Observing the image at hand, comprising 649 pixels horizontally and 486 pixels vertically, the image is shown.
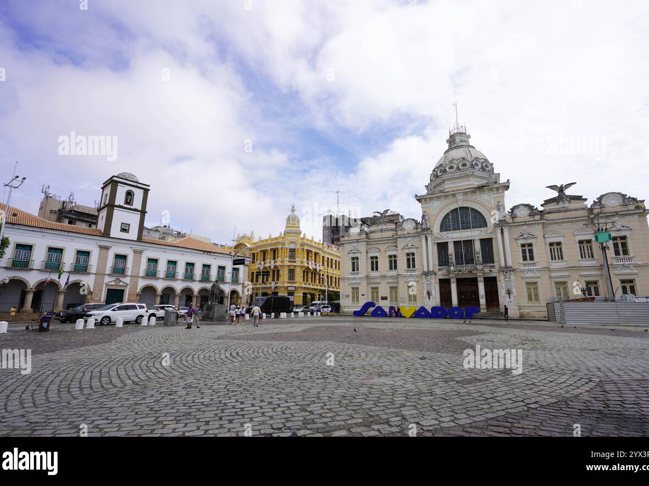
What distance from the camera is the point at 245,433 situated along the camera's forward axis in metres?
3.59

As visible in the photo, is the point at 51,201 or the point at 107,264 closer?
the point at 107,264

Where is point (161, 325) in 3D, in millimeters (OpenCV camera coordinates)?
(-11318, 5791, 21338)

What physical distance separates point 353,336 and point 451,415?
10058 mm

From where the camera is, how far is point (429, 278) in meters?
34.7

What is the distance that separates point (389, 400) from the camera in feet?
15.8

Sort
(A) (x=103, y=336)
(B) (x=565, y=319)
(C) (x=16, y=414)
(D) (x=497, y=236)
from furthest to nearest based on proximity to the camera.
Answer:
1. (D) (x=497, y=236)
2. (B) (x=565, y=319)
3. (A) (x=103, y=336)
4. (C) (x=16, y=414)

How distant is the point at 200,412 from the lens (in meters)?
4.34

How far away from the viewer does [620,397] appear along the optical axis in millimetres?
4930

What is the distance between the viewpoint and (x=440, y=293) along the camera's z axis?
34.4m

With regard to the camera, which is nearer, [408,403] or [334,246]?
[408,403]

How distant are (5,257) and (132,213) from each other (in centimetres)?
1172

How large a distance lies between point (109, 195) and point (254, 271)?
24.3 metres

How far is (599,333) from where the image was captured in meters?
15.5

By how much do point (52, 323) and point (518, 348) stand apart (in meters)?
28.1

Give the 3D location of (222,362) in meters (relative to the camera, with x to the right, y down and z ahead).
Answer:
(-2.69, 3.17, 8.11)

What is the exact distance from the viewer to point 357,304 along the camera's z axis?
1535 inches

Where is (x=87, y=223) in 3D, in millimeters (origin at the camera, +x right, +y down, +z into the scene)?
(-36100, -2937, 47055)

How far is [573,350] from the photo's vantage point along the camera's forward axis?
31.9 ft

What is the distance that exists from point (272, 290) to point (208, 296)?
35.6 feet

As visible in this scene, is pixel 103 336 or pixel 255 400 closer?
pixel 255 400
